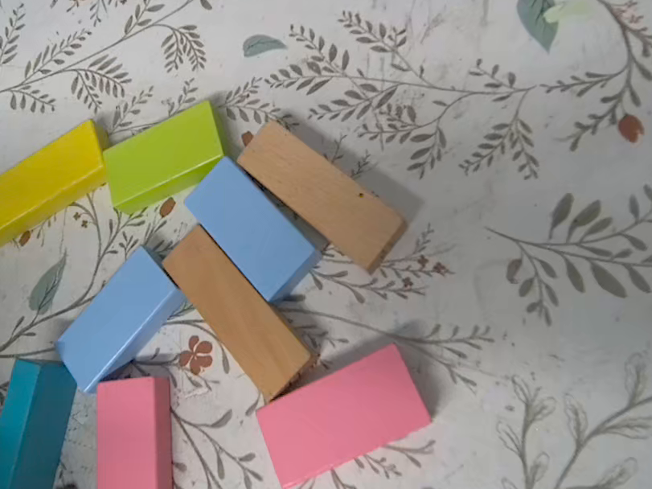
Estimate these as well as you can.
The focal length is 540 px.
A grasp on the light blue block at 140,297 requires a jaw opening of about 3 cm.
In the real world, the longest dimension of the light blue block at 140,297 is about 6 cm.
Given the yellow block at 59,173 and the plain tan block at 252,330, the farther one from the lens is the yellow block.
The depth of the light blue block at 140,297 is 25 cm.
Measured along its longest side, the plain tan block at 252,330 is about 8 cm.
